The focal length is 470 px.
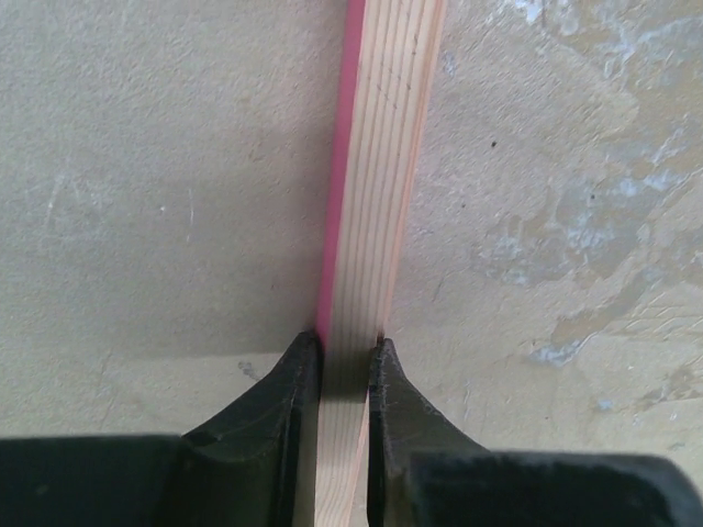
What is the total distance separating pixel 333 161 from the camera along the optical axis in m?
0.12

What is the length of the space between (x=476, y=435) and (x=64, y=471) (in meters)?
0.18

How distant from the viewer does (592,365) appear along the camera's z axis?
0.598 feet

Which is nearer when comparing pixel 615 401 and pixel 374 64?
pixel 374 64

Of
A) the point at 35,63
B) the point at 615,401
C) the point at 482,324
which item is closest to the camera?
the point at 35,63

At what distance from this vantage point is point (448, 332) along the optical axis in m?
0.16

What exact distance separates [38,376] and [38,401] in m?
0.01

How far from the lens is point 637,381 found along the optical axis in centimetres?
19.3

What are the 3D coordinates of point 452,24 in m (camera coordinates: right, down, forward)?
(0.024, -0.056, 0.110)

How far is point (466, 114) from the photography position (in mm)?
121

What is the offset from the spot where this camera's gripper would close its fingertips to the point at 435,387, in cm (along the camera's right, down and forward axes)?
(3.2, 2.0, 2.4)

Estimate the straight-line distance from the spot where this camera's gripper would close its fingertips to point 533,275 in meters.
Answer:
0.07

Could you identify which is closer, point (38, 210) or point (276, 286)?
point (38, 210)

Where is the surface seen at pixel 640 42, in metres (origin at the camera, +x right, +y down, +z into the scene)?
(0.075, -0.058, 0.119)

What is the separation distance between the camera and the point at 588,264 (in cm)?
15.4

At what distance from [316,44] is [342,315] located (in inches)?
2.69

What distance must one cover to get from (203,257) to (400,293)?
59mm

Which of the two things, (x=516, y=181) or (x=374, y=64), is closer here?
(x=374, y=64)

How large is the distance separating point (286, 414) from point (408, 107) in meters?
0.07

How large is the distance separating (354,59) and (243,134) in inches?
1.25

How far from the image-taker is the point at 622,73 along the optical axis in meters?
0.12

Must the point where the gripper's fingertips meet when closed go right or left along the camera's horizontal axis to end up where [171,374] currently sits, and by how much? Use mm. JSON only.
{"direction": "left", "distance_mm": 55}

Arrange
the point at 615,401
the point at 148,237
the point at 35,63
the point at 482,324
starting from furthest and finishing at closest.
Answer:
the point at 615,401 > the point at 482,324 > the point at 148,237 > the point at 35,63

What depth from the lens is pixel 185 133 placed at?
0.11 meters

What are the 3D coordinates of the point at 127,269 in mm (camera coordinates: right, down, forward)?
(-59, 2, 128)

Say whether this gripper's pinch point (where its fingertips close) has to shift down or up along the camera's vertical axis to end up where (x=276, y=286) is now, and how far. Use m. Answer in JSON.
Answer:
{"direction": "up", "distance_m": 0.019}

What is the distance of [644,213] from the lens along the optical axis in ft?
0.48
